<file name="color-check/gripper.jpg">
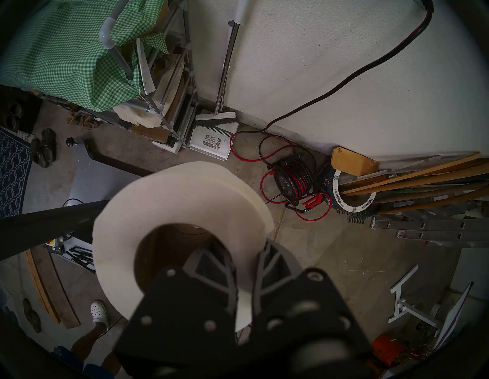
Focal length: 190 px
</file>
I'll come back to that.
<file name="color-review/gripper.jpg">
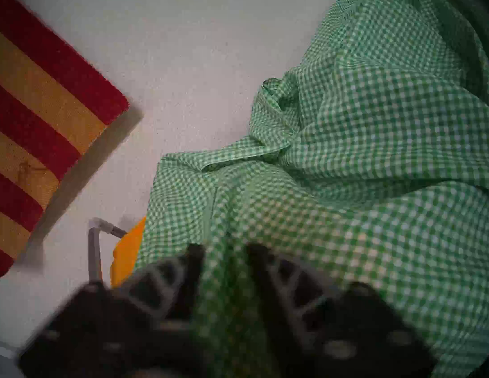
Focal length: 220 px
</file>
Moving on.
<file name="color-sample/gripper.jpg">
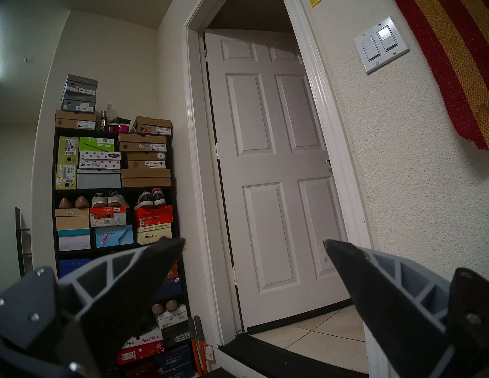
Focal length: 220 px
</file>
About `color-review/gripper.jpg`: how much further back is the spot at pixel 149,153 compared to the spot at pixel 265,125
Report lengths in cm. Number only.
7
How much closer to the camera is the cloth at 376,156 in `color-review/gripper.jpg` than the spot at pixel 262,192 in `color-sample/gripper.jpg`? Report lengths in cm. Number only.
114
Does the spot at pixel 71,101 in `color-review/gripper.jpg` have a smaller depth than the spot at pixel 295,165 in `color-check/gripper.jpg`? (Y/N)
Y
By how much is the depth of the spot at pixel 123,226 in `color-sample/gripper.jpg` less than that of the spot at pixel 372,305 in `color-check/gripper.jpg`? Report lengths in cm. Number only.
27
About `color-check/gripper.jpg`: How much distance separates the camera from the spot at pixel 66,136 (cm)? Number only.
109
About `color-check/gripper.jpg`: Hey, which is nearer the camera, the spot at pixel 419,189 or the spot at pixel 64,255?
spot at pixel 64,255
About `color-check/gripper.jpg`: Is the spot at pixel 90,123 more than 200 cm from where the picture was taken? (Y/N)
N
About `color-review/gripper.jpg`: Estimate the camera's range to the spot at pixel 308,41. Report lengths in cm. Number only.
39
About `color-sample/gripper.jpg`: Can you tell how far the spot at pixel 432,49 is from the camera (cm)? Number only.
36
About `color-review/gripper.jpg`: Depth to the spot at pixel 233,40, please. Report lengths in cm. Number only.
32
